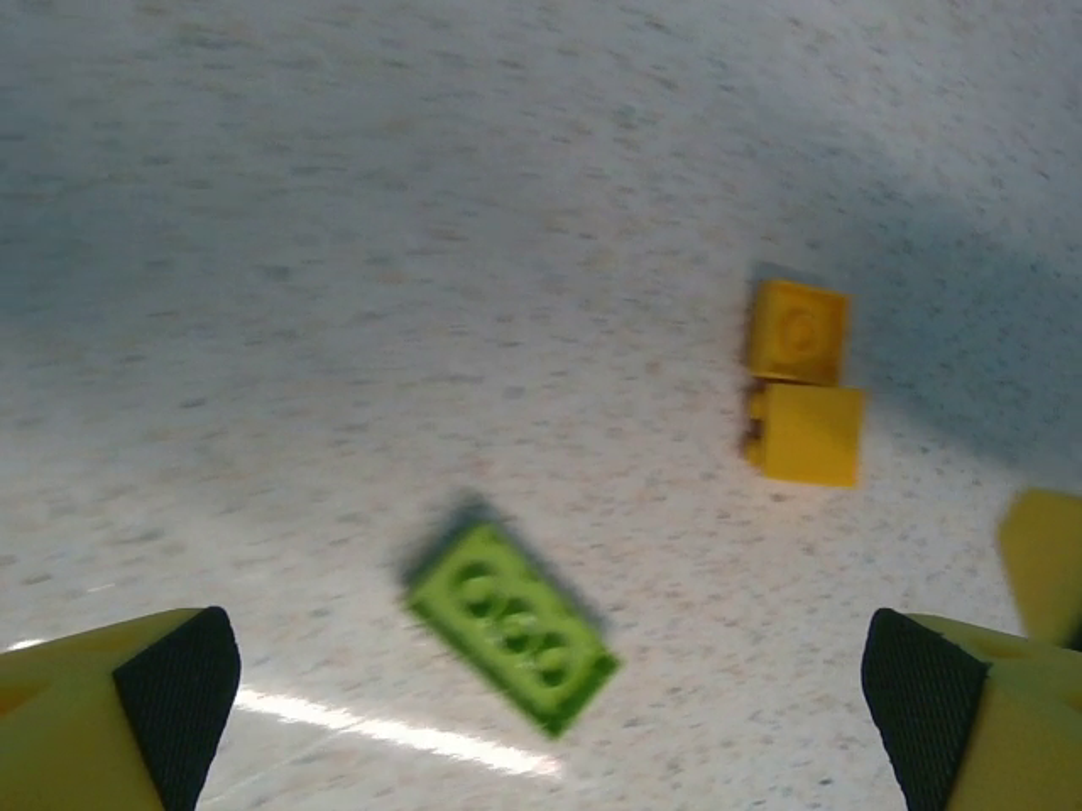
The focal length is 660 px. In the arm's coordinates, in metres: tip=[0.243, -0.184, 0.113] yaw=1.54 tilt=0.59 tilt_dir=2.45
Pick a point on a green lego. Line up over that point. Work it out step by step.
Green lego: at (479, 595)
Spot straight below the gripper: (416, 517)
Error right in the image ~ 0.017 m
Error up in the image ~ -0.021 m
Image right, in the arm's axes = (cos(yaw), sin(yaw)) = (cos(1.54), sin(1.54)) = (0.031, 1.000)
Image up, in the arm's axes = (-sin(yaw), cos(yaw)) = (-1.000, 0.031)
Move = error right * image right + error up * image up = 0.017 * (0.031, 1.000) + (-0.021) * (-1.000, 0.031) = (0.022, 0.016) m
Target = tip + move = (0.243, -0.184) + (0.022, 0.016) = (0.265, -0.168) m
Length of the move = sqrt(0.022**2 + 0.016**2) = 0.027 m
Lined up before the move (within 0.02 m)? 0.027 >= 0.02, so no
